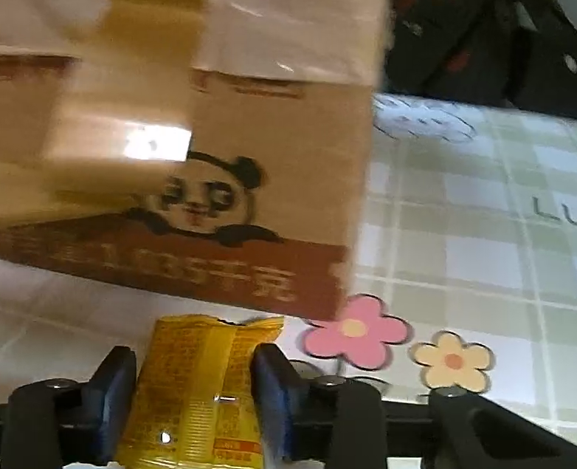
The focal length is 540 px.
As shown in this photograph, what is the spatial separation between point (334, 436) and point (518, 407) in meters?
0.117

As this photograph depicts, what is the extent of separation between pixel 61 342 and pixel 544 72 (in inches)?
44.50

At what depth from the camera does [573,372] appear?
0.588ft

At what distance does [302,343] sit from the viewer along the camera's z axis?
7.48 inches

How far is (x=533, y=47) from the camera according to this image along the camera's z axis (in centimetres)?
105.3

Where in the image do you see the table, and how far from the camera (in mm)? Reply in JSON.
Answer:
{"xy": [565, 252], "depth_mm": 239}

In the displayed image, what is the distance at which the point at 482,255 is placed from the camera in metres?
0.235

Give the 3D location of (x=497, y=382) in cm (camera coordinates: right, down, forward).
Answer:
(7.4, 5.0, 17.7)

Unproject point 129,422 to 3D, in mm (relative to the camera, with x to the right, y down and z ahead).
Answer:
(-37, 46, 123)

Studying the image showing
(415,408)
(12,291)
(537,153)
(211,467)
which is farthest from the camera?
(537,153)

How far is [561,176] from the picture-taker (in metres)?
0.300

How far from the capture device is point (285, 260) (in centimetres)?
18.2

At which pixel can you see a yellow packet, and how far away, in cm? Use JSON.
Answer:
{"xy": [196, 399], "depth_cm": 12.9}

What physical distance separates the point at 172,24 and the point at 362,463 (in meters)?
0.117

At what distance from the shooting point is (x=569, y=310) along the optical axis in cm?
20.6

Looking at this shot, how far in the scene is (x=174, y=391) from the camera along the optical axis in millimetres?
130

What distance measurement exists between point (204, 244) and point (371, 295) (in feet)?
0.229

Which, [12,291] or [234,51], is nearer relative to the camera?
[234,51]

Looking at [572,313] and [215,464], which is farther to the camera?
[572,313]
